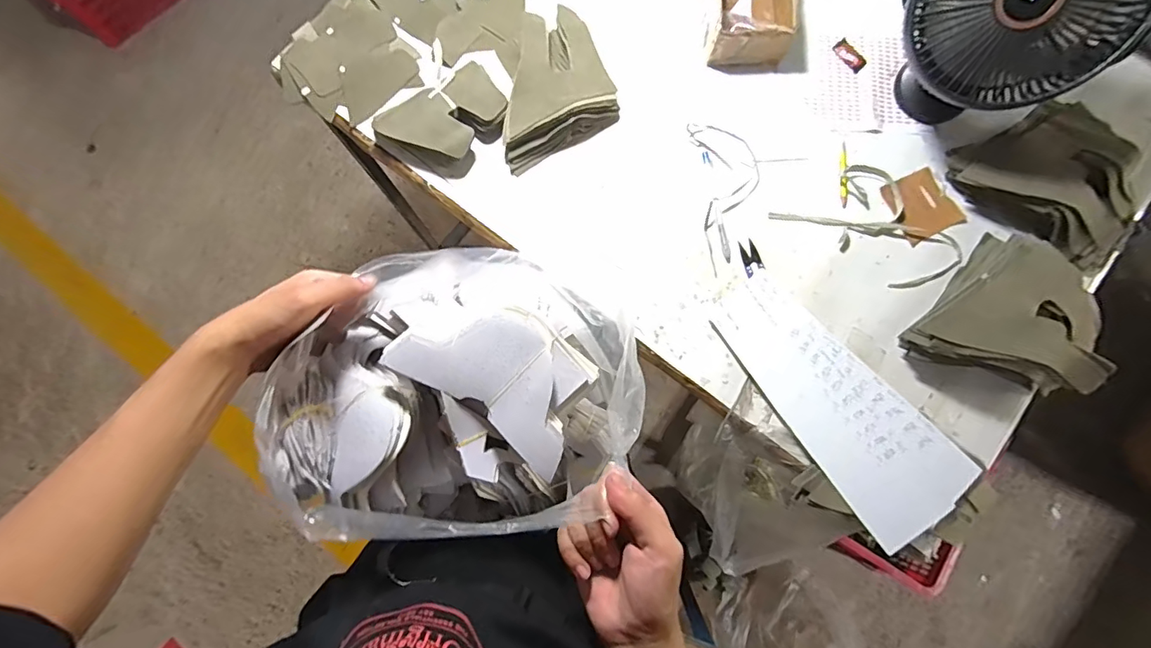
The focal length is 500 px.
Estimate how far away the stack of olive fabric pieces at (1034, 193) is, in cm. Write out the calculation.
Edge pixels: (946, 151), (1121, 247)
Physical span ≈ 23.2 cm
Apparent span = sqrt((1121 - 946)^2 + (247 - 151)^2) = 200 px
Distance from the camera = focal length * physical span / apparent span = 500 * 23.2 / 200 = 58.0 cm
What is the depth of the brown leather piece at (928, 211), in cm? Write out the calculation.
Edge pixels: (893, 221), (948, 196)
Physical span ≈ 7.5 cm
Apparent span = sqrt((948 - 893)^2 + (221 - 196)^2) = 60 px
Distance from the camera = focal length * physical span / apparent span = 500 * 7.5 / 60 = 62.5 cm
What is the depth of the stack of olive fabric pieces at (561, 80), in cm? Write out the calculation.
Edge pixels: (558, 5), (558, 151)
Physical span ≈ 19.1 cm
Apparent span = 151 - 5 = 146 px
Distance from the camera = focal length * physical span / apparent span = 500 * 19.1 / 146 = 65.4 cm
